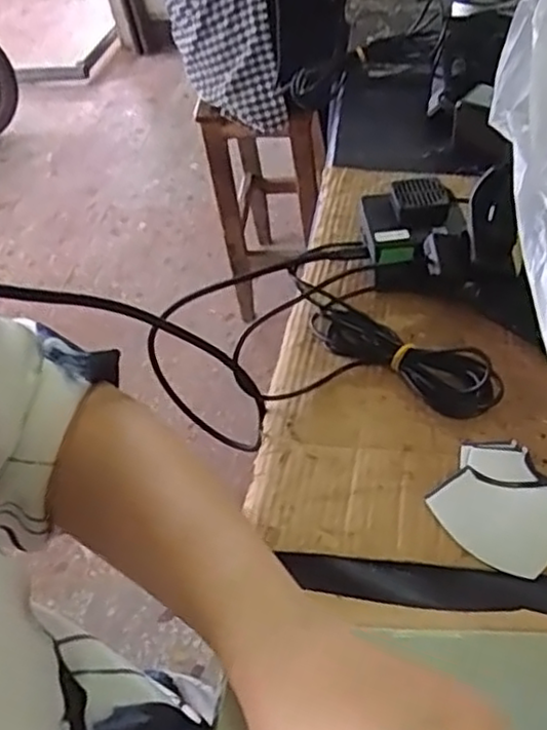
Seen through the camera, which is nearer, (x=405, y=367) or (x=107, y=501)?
(x=107, y=501)

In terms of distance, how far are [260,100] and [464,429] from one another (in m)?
0.98

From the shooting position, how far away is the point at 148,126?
2414 millimetres

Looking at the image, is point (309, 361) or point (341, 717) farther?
point (309, 361)

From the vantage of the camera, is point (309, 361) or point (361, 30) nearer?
point (309, 361)

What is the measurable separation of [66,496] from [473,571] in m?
0.22

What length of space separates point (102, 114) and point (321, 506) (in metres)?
2.42

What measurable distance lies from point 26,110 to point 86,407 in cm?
250.3

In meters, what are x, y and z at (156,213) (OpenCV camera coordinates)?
(-0.306, -0.413, 2.063)

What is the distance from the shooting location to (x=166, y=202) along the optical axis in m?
2.08

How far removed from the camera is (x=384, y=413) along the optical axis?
0.47m

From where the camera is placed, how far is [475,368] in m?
0.46

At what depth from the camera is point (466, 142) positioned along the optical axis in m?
0.68

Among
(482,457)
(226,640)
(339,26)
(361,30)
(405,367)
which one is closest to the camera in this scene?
(226,640)

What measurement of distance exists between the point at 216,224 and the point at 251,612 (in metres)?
1.80

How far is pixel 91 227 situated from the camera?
195.8 cm

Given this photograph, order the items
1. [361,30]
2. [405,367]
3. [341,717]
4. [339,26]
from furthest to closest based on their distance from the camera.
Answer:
[339,26] → [361,30] → [405,367] → [341,717]

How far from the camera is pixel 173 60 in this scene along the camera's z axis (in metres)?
2.64

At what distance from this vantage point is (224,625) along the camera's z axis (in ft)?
0.84

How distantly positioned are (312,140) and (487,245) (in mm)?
842

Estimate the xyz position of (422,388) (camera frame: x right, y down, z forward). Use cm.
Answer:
(10.3, 1.7, 46.7)

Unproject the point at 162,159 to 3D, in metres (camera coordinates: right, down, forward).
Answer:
(-0.311, -0.606, 2.234)

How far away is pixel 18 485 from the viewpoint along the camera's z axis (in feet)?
1.12
